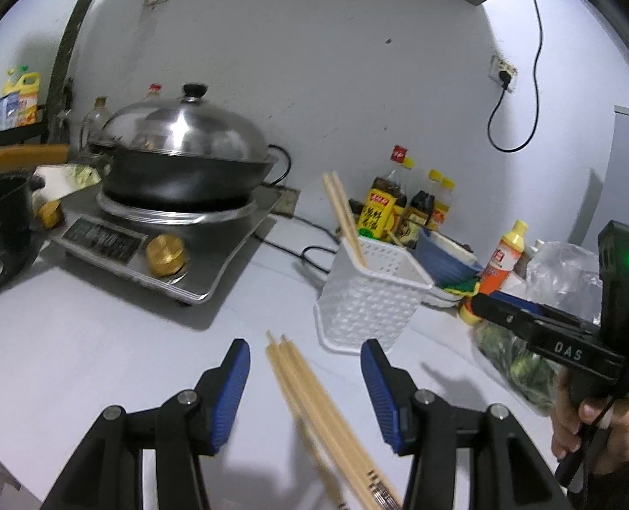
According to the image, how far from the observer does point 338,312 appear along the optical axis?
0.959 feet

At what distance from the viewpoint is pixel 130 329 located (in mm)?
233

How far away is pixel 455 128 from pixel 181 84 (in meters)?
0.72

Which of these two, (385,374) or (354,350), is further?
(354,350)

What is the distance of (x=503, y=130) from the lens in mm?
550

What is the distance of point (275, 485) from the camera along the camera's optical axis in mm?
148

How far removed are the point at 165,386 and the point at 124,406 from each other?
0.156 ft

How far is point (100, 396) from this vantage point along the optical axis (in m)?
0.15

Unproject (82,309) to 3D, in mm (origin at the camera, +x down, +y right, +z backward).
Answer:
(58, -276, -222)

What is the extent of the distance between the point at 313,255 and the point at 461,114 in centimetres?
54.4

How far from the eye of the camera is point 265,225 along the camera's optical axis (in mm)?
596

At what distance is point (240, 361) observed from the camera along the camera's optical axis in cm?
10.0

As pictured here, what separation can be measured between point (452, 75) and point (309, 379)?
750mm

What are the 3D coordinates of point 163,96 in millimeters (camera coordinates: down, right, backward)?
(-448, -403, -547)

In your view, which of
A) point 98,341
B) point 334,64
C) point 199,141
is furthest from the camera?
point 334,64

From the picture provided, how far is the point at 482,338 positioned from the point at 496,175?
1.582 ft

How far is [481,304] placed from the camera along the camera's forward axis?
0.18 metres

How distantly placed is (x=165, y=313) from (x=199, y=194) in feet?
0.50

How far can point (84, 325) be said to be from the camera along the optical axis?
206mm

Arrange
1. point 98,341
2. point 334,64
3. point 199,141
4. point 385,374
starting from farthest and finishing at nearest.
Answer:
point 334,64 → point 199,141 → point 98,341 → point 385,374

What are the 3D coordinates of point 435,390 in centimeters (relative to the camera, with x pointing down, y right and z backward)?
(17.5, 16.2, -29.2)

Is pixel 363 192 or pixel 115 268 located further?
pixel 363 192

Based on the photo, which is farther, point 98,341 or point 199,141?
point 199,141
